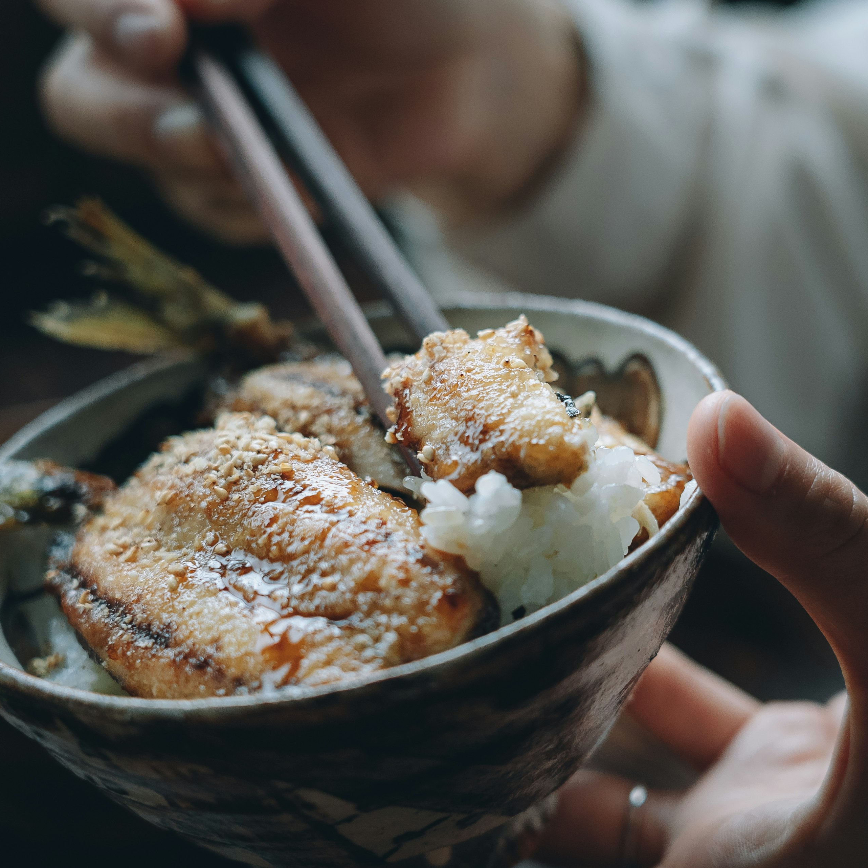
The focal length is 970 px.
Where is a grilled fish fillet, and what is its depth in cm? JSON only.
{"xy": [259, 569], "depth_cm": 16.5}
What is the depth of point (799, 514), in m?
0.169
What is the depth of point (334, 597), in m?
0.153
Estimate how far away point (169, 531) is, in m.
0.181
